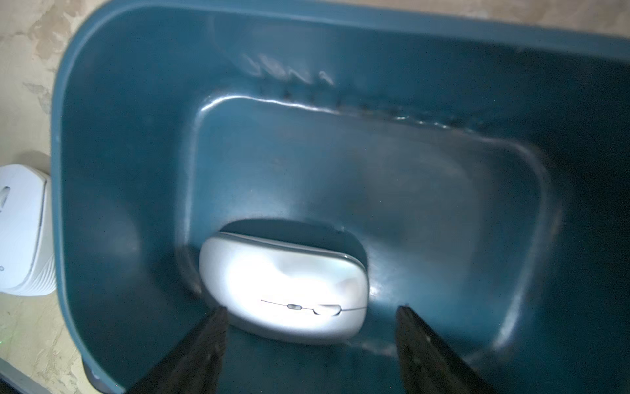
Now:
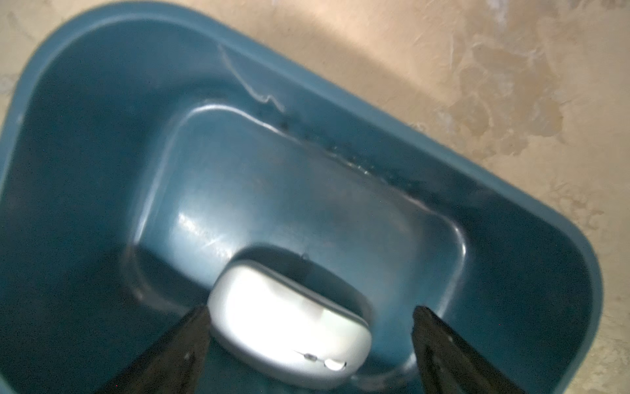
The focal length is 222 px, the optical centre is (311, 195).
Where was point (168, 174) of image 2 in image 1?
[198, 175]
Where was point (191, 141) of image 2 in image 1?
[209, 139]
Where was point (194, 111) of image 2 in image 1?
[205, 109]
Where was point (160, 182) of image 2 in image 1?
[193, 183]
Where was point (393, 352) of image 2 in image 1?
[473, 328]
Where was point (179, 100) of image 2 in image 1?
[190, 103]
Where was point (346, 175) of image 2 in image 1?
[365, 127]
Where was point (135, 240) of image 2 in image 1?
[185, 241]
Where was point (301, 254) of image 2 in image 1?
[334, 226]
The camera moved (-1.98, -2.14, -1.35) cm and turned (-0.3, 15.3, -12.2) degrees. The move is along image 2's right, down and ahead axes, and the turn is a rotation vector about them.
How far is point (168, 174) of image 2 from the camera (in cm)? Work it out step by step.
Same point in image 1: (198, 175)
Lens distortion: small
Without the rotation = (198, 175) rotated by (0.3, -15.3, 12.2) degrees = (119, 134)
Disparity in x = 119 − 168 = -49 px
Pixels from centre = 119 − 311 = -192 px
Depth = (focal length × move right − pixels from centre × move ahead) ÷ disparity = (222 × (-1.98) − (-192) × (-1.35)) ÷ (-49) = (-439.56 − 259.2) ÷ (-49) = -698.76 ÷ (-49) = 14.3 cm
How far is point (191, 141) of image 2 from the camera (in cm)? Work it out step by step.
Same point in image 1: (209, 139)
Lens distortion: small
Without the rotation = (209, 139) rotated by (0.3, -15.3, 12.2) degrees = (143, 97)
Disparity in x = 143 − 191 = -48 px
Pixels from centre = 143 − 311 = -168 px
Depth = (focal length × move right − pixels from centre × move ahead) ÷ disparity = (222 × (-1.98) − (-168) × (-1.35)) ÷ (-48) = (-439.56 − 226.8) ÷ (-48) = -666.36 ÷ (-48) = 13.9 cm
